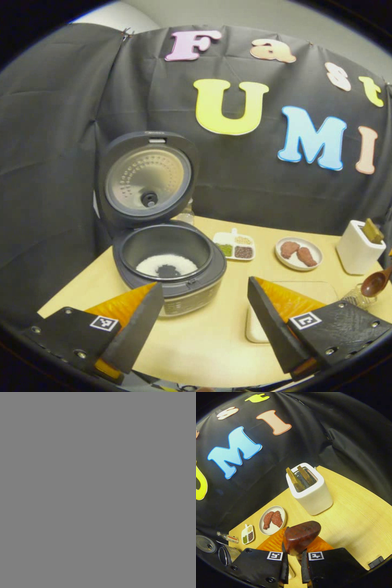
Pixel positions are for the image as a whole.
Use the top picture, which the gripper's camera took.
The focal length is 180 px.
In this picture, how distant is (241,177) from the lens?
2.692 feet

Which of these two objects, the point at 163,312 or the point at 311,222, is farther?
the point at 311,222

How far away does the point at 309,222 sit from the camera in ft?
2.65

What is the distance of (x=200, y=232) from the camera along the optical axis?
47.1cm

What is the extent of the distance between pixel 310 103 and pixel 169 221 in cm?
91.2

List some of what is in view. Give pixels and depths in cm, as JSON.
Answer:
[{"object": "rice cooker", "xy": [168, 262], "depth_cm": 48.0}]

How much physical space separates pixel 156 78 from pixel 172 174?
748 millimetres

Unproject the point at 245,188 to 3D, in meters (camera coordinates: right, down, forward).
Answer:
(0.245, -0.045, 0.832)

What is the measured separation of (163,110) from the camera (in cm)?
79.3

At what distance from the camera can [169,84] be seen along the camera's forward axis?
744 mm

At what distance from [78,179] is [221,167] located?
0.75m

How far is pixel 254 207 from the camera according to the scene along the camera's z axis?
851 millimetres

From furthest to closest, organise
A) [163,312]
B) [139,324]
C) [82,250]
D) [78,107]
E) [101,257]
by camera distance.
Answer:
1. [82,250]
2. [78,107]
3. [101,257]
4. [163,312]
5. [139,324]

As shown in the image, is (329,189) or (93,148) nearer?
(329,189)

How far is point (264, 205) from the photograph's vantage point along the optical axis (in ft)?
2.74

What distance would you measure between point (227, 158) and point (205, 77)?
0.52 m

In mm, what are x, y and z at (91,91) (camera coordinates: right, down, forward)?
(-598, -674, 675)

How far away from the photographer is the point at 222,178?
84.1 cm
